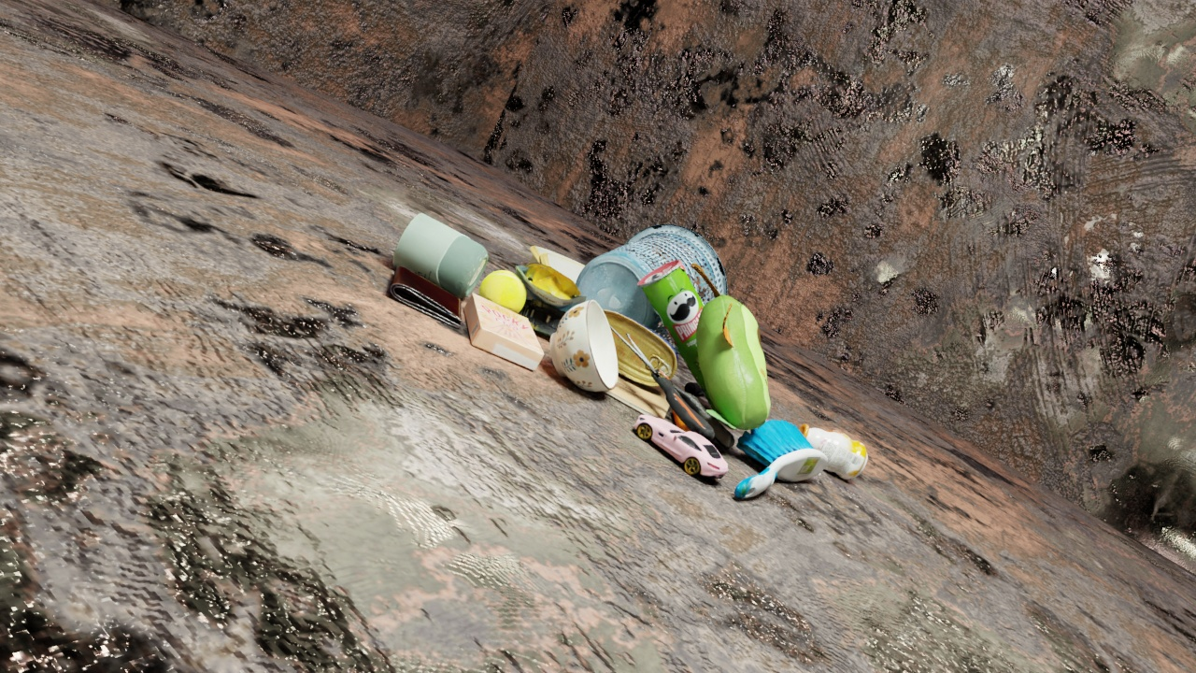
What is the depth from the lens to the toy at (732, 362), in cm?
114.9
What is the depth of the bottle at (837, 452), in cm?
131.7
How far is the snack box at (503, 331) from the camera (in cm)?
107.4
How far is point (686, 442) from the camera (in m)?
0.963
